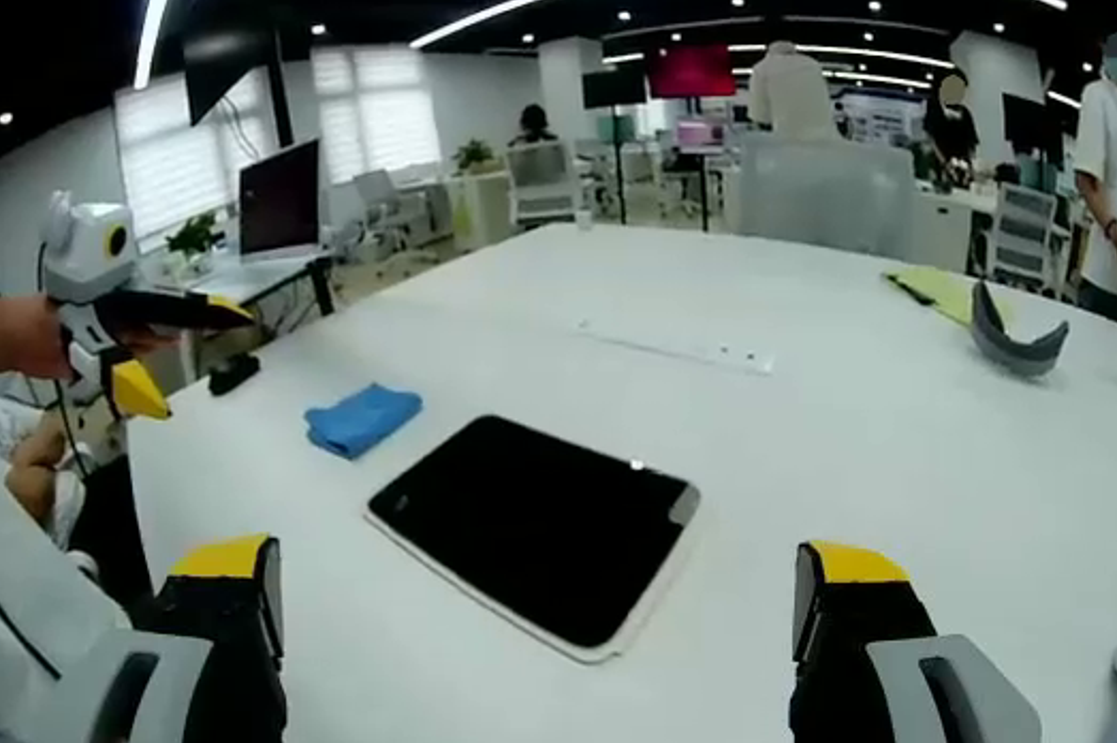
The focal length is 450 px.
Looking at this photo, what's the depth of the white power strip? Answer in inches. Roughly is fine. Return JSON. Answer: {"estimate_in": 19}
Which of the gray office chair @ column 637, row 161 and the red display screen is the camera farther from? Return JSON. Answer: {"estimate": "gray office chair"}
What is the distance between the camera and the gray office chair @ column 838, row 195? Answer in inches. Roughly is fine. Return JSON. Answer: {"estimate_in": 32}
